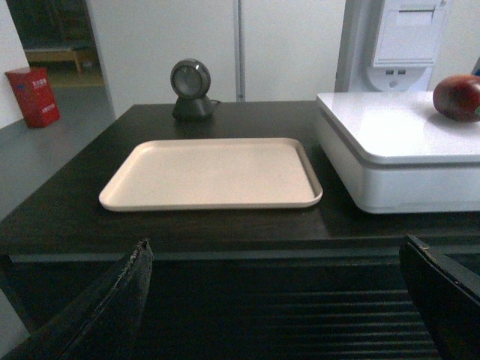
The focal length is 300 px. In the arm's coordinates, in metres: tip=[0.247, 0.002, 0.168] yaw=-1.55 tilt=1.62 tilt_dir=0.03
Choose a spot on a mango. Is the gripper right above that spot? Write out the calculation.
Mango: at (459, 98)
Where the gripper would land: below the picture
Gap right in the picture ~ 0.263 m
Gap up in the picture ~ 0.315 m
Picture right, in the arm's axes = (cos(yaw), sin(yaw)) = (cos(-1.55), sin(-1.55)) = (0.021, -1.000)
Picture up, in the arm's axes = (-sin(yaw), cos(yaw)) = (1.000, 0.021)
Move = gap right * picture right + gap up * picture up = 0.263 * (0.021, -1.000) + 0.315 * (1.000, 0.021) = (0.321, -0.256) m
Goal = tip + move = (0.247, 0.002) + (0.321, -0.256) = (0.568, -0.254) m
Distance to move = sqrt(0.321**2 + (-0.256)**2) = 0.411 m
Lined up (within 0.02 m)? 0.411 >= 0.02, so no
